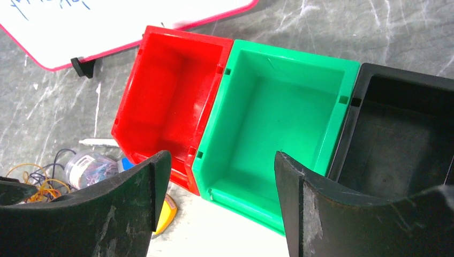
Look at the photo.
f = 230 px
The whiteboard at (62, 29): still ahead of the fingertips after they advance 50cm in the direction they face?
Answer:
no
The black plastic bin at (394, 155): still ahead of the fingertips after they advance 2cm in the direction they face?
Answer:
yes
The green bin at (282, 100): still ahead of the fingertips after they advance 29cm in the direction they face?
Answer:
no
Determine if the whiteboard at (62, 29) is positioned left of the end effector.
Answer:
yes
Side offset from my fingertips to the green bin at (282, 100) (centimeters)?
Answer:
Roughly 7.0cm right.
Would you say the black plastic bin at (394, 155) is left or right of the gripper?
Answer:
I'd say right.
